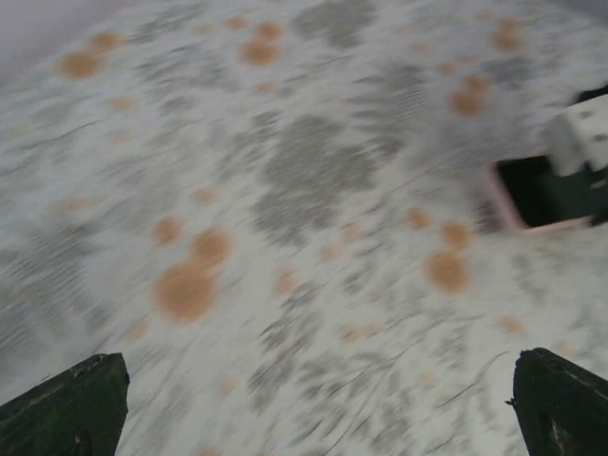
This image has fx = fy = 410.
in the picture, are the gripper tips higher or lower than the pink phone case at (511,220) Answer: lower
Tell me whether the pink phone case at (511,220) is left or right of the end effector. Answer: right
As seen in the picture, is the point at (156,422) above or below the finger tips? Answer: below
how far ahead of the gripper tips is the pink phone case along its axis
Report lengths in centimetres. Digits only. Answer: 27
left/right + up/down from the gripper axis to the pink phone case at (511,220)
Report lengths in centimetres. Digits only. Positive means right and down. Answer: (17, 8)
